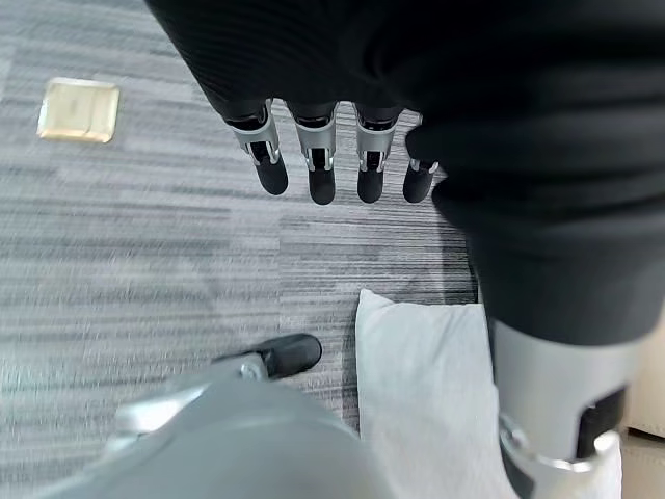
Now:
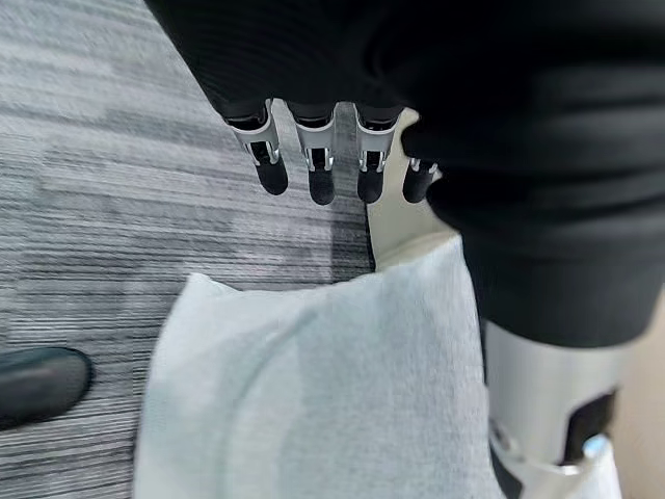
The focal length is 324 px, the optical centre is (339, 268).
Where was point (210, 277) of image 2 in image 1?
[372, 291]
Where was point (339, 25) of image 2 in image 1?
on the gripper
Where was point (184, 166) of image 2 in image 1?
[349, 219]
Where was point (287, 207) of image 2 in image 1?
[410, 240]
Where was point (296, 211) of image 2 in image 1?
[417, 242]
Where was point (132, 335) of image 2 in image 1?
[335, 326]
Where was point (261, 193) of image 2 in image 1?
[393, 232]
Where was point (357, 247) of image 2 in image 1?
[461, 265]
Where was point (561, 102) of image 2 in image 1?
on the gripper
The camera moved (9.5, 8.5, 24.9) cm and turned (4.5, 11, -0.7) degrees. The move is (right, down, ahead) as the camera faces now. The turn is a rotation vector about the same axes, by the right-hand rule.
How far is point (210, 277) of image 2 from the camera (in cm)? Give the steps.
In image 1: (372, 291)
Lens distortion: small
Corrected for the turn = (372, 291) rotated by (-4.5, -11, 0.7) degrees = (309, 317)
Parallax in x = 309 - 210 = 99 px
Pixels from centre = 309 - 339 = -30 px
Depth = (focal length · move right - pixels from centre · move ahead) / parallax = (324 · 9.5 - (-30) · 24.9) / 99 = (3078 - (-747)) / 99 = 3825 / 99 = 38.6 cm
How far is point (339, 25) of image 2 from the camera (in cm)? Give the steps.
In image 1: it moves with the camera, so can't triangulate
Estimated depth ≈ 5.9 cm
